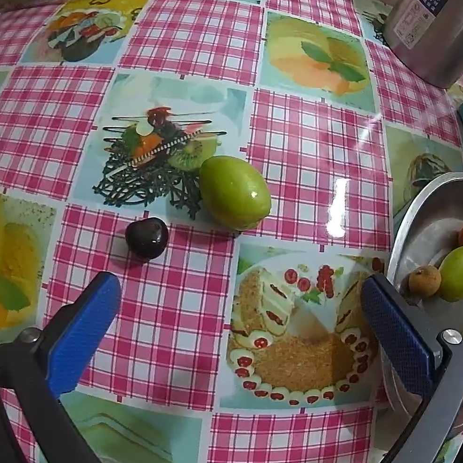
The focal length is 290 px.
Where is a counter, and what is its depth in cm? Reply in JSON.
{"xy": [167, 310], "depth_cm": 17.0}
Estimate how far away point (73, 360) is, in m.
0.066
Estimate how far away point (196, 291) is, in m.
0.177
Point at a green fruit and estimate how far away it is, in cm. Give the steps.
Location: (234, 193)
Endpoints: (203, 162), (261, 220)
Apparent span = √((261 - 203)² + (220 - 162)²) = 82 px
True span ≈ 5.1 cm
Depth = focal length × true span / apparent span = 290 × 5.1 / 82 = 18.0 cm
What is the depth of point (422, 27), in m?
0.241
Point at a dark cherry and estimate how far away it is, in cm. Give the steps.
Location: (147, 238)
Endpoints: (142, 219), (154, 258)
Apparent span = √((154 - 142)² + (258 - 219)²) = 41 px
True span ≈ 2.5 cm
Depth = focal length × true span / apparent span = 290 × 2.5 / 41 = 17.7 cm
